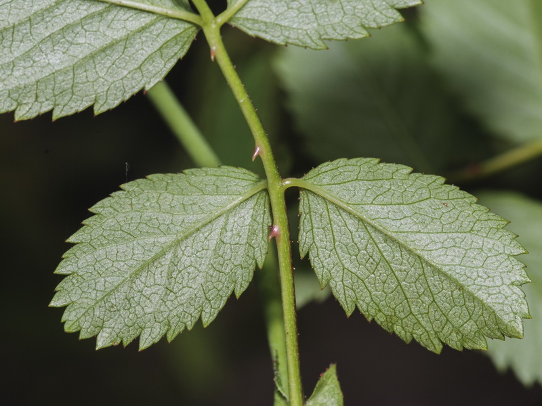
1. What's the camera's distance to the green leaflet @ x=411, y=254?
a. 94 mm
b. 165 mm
a
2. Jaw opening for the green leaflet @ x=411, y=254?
17 mm.
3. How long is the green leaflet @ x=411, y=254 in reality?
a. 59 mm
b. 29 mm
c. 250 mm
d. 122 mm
b
